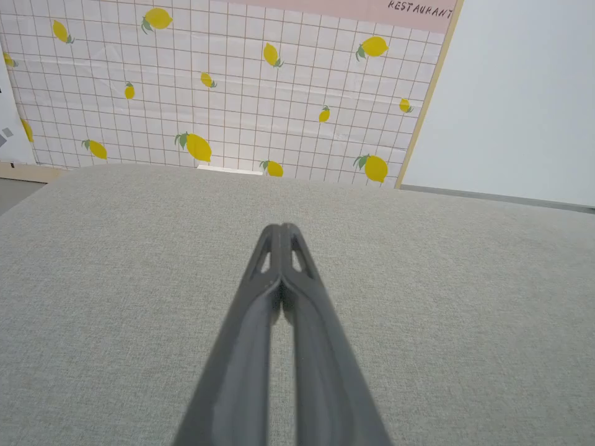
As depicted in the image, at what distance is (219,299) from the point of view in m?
0.26

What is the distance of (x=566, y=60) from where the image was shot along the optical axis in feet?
3.32

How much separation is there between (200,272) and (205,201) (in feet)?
0.43

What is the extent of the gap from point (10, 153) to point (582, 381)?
1.45 m

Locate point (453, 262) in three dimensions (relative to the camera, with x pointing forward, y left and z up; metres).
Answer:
(0.348, -0.171, -0.043)

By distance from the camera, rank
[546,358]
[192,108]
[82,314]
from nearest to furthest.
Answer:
1. [82,314]
2. [546,358]
3. [192,108]

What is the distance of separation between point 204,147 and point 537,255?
86.4 cm

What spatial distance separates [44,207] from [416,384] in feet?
1.44

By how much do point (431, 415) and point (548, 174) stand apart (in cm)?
142.1

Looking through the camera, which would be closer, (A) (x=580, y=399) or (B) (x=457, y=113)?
(A) (x=580, y=399)

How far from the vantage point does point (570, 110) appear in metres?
1.11

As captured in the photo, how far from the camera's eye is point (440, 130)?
1127mm

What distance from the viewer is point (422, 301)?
0.29 meters

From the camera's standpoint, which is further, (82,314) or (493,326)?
(493,326)

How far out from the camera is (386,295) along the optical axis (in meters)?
0.29

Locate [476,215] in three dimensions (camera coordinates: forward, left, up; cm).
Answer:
(47.1, -26.6, 1.2)

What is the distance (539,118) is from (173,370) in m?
1.41

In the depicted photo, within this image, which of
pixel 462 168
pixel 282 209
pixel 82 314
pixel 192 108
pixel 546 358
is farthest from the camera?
pixel 462 168

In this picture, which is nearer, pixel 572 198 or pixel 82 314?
pixel 82 314

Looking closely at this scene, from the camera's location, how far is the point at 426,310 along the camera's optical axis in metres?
0.28

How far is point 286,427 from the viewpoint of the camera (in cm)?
19.1

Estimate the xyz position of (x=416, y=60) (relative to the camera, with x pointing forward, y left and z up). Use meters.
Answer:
(0.845, -0.329, 0.454)

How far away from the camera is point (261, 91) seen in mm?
863
